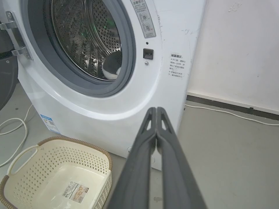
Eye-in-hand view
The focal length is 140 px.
1. Can you estimate how far the label sticker located at column 75, row 192 is from the surface at column 253, row 48?
Around 97.5 centimeters
2. How far is the surface at column 61, row 83 located from the wall located at column 258, row 43?
Around 84.5 centimeters
3. Quick sanity check: the surface at column 61, row 83 more than 100 centimeters out from the camera? Yes or no?
No
4. How far away from the viewer does the label sticker located at column 75, row 192 sit?
Around 53.8 centimeters
5. Give me the range from the camera to the wall located at column 258, row 43.
Around 59.5 centimeters
